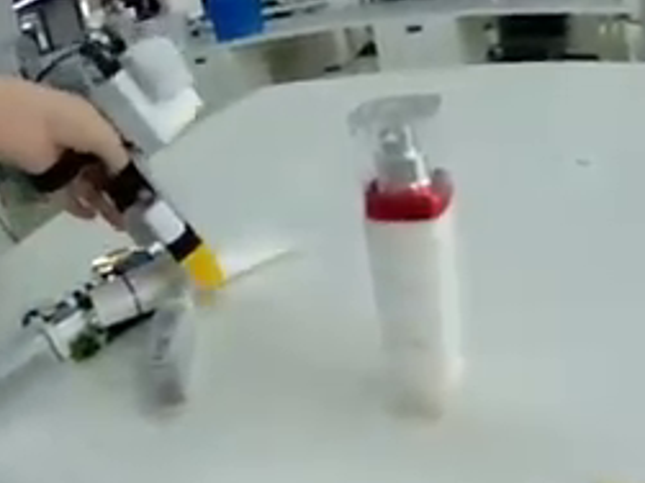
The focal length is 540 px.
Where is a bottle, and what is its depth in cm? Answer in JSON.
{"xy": [407, 191], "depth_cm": 23.4}
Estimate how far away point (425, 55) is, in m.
2.254
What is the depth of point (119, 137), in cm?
36.5
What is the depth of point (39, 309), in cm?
49.7
